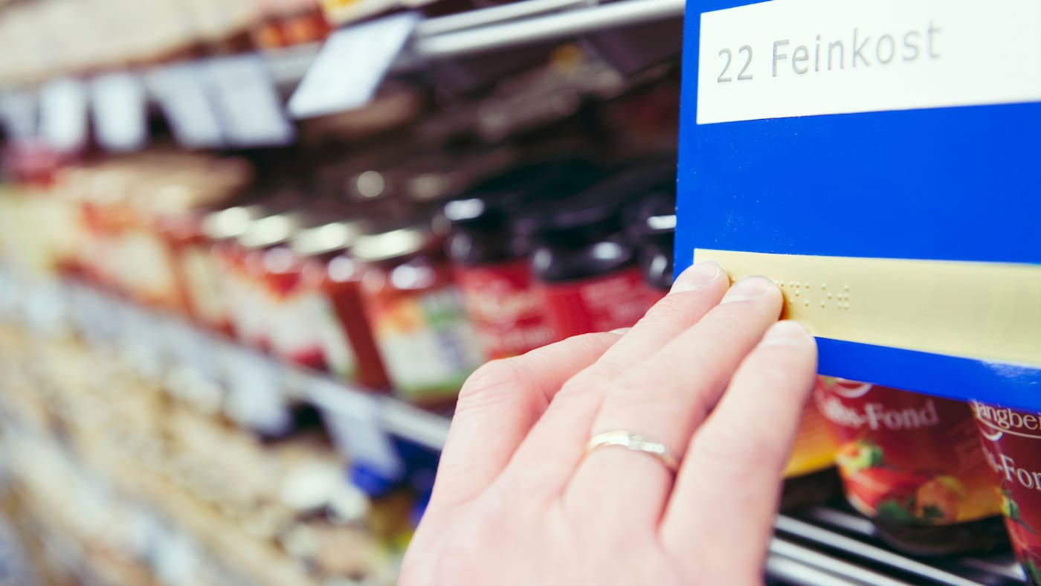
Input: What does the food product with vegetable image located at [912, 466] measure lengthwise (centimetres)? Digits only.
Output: 8.5
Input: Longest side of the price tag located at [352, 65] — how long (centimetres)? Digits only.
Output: 7.3
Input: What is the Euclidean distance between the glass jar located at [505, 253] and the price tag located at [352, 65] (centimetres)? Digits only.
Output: 11.4
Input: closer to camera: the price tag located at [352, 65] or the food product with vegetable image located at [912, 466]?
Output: food product with vegetable image
